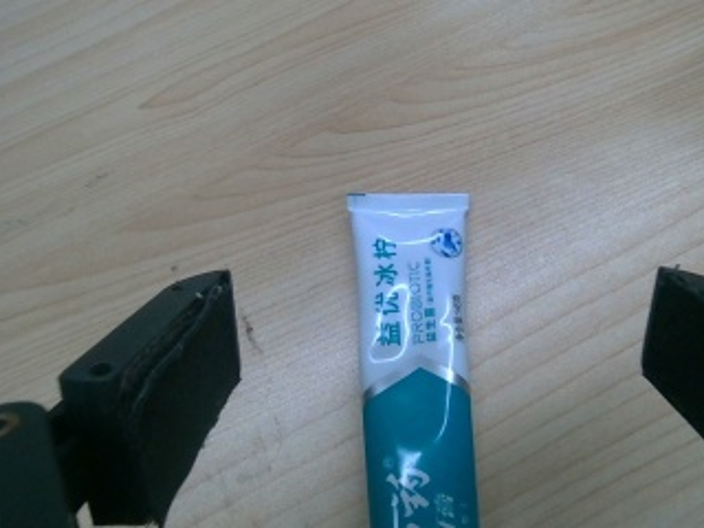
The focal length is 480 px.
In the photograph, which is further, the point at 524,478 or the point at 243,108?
the point at 243,108

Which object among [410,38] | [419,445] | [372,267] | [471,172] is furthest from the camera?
[410,38]

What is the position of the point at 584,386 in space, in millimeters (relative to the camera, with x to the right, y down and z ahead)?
(80, 42, 158)

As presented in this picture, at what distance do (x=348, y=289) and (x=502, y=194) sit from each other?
0.071m

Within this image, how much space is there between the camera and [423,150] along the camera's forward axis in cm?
19.5

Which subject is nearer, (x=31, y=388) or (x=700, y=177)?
(x=700, y=177)

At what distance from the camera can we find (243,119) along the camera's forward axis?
0.214m

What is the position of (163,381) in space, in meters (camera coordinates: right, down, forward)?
(-0.028, 0.017, 0.073)

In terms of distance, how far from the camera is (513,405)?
0.160 meters

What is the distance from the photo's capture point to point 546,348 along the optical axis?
0.538 feet

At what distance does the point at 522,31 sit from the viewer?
0.204 m

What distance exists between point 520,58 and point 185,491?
215 mm

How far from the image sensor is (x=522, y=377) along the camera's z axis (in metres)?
0.163

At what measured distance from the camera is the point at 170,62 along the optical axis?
23.0 centimetres

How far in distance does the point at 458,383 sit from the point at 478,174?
0.085 meters

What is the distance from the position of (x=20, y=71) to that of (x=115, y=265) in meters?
0.120

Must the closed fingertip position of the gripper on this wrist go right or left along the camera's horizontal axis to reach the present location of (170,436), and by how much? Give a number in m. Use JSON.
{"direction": "left", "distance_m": 0.046}

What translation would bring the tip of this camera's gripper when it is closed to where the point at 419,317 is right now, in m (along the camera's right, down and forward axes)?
(0.004, 0.011, 0.046)

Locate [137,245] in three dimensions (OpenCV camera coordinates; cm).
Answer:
(-8.8, -0.8, 20.4)

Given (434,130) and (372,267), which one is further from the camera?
(434,130)

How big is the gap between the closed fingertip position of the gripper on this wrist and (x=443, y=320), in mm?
47

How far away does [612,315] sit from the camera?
0.163 m

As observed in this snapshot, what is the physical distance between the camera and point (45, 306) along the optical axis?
20.2cm

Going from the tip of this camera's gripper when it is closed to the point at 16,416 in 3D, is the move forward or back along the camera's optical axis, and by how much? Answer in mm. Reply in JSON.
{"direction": "back", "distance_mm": 48}

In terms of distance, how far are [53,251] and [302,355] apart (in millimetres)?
117

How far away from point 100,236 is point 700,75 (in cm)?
25.8

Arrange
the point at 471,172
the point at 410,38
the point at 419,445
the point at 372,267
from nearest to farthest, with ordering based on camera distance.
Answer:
the point at 419,445 → the point at 372,267 → the point at 471,172 → the point at 410,38
